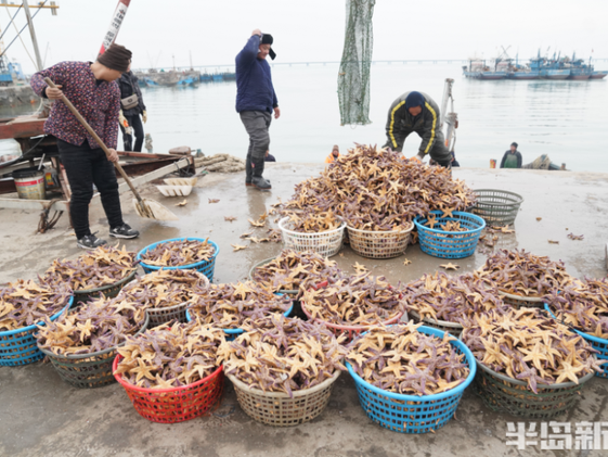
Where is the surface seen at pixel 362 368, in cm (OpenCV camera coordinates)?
(34, 82, 237)

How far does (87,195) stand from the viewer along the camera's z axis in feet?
15.2

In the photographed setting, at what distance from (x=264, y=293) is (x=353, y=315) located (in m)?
0.68

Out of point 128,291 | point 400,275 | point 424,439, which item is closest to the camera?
point 424,439

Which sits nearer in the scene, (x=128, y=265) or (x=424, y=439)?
(x=424, y=439)

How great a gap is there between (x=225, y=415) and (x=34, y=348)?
157cm

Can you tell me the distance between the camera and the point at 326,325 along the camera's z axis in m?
2.76

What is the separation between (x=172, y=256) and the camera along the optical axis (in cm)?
380

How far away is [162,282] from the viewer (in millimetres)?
3312

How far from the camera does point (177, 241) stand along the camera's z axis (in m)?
4.18

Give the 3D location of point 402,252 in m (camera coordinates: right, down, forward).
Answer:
(1.12, 0.27, 4.58)

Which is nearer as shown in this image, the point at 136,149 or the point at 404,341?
the point at 404,341

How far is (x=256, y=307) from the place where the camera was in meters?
2.87

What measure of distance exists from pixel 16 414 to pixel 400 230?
11.6 feet

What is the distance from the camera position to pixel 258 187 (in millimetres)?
7261

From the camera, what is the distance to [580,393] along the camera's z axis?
2.49 metres

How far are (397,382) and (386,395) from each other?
11cm

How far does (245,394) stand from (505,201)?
15.8ft

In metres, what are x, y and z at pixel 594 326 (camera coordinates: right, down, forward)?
(1.88, 0.63, 2.62)

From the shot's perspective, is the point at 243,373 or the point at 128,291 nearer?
the point at 243,373

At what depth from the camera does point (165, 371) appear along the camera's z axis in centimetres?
237

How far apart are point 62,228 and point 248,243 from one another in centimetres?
269

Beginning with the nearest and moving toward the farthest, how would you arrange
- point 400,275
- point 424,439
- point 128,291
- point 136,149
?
point 424,439 → point 128,291 → point 400,275 → point 136,149
